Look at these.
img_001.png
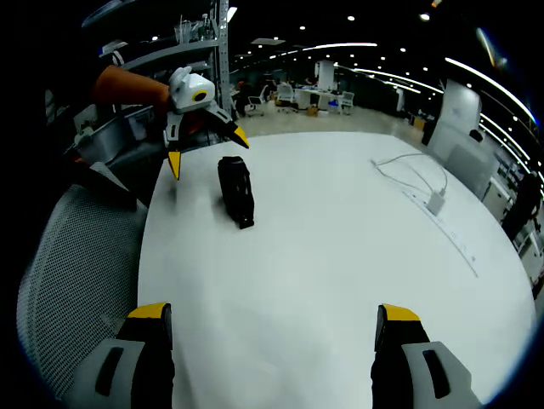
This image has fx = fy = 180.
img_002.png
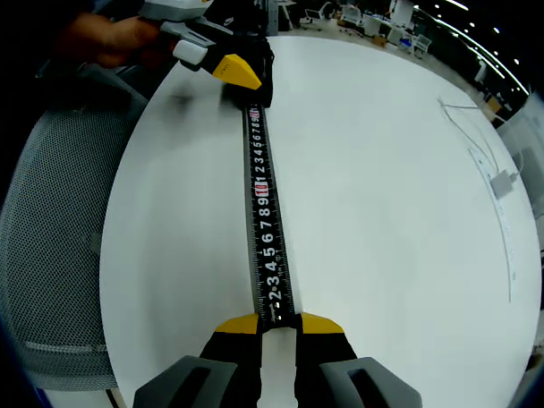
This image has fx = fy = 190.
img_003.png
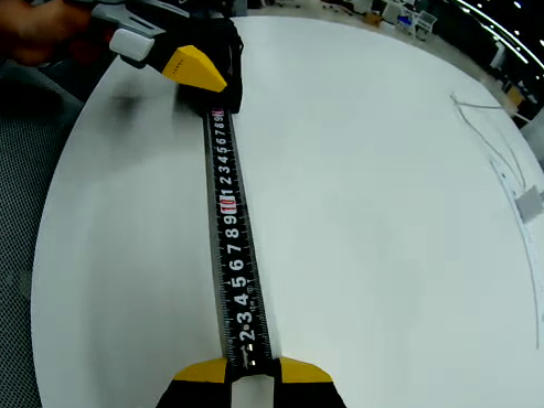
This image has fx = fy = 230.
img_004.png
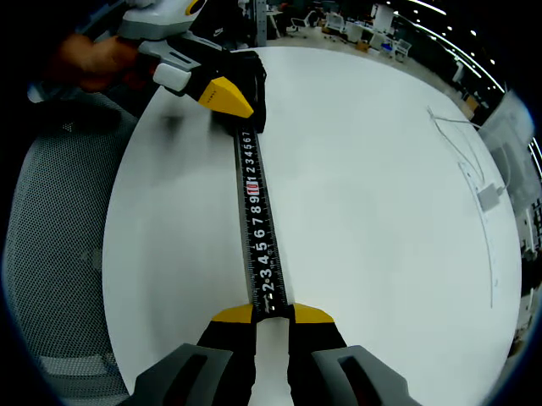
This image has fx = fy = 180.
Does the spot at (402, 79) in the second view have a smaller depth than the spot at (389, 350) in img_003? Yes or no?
no
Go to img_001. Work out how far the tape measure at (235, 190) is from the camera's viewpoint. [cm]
approximately 26.4 cm
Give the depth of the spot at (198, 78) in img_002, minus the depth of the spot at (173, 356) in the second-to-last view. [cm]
13.1 cm
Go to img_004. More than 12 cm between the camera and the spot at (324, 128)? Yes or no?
yes
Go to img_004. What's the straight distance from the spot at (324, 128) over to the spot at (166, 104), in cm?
approximately 24.5 cm
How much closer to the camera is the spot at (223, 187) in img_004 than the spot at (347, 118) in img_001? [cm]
347.4 cm
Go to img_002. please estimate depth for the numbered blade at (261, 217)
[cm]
approximately 12.8 cm
